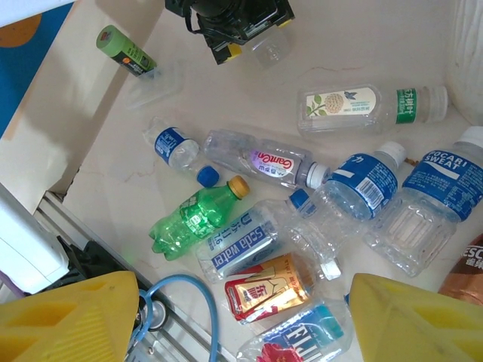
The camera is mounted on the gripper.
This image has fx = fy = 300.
### Which way is the green bottle at (x=205, y=211) from the gripper, left or right?
Options: right | left
left

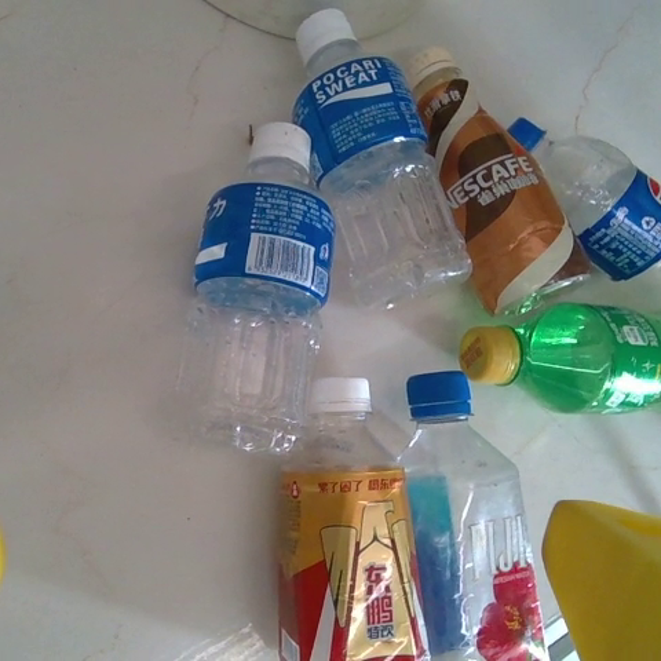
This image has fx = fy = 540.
### Which way is the blue label at (x=358, y=106) from the gripper, left or right?
Options: right | left
right

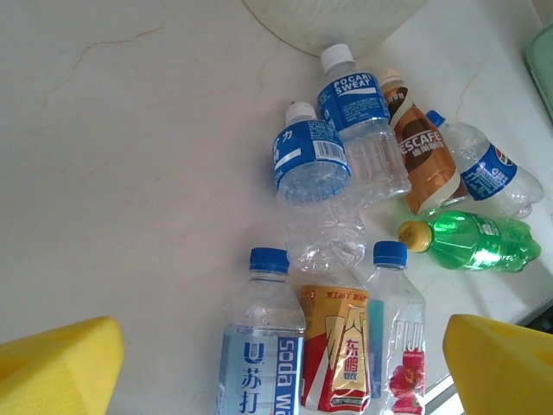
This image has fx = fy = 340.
### Which way is the green bottle at (x=463, y=241) from the gripper, left or right?
Options: right | left
right

